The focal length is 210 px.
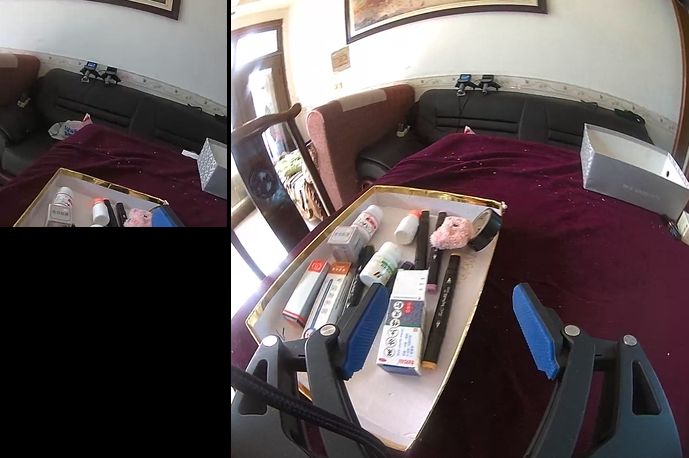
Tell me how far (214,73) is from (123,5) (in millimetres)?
949

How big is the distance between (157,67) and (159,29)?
32.8cm

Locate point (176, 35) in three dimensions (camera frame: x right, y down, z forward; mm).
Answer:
(564, -664, 1679)

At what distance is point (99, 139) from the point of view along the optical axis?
2.250ft

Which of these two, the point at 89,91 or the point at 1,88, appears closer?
the point at 1,88

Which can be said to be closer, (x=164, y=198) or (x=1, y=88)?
(x=164, y=198)

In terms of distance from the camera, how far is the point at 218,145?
682 millimetres

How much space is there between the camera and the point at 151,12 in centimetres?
166.2

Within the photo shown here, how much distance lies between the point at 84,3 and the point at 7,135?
51.48 inches

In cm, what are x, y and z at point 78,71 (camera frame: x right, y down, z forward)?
(-28.3, -35.7, 177.6)

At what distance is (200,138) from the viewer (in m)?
1.56

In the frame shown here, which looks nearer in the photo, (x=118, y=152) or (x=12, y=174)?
(x=118, y=152)

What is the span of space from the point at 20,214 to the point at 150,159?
0.46 m

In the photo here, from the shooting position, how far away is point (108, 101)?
1591 millimetres

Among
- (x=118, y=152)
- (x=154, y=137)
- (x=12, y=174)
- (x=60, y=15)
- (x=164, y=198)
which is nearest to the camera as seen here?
(x=164, y=198)

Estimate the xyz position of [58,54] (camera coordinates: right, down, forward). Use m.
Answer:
(-0.462, -0.542, 1.818)

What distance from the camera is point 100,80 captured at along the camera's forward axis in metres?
1.70

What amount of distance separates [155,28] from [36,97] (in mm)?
1158

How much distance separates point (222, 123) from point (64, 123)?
1284 mm

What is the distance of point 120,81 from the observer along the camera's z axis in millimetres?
1800

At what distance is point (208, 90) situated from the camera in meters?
1.72

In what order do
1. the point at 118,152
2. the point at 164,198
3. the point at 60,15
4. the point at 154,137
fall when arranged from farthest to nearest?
the point at 60,15 → the point at 154,137 → the point at 118,152 → the point at 164,198

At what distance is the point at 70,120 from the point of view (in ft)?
4.84
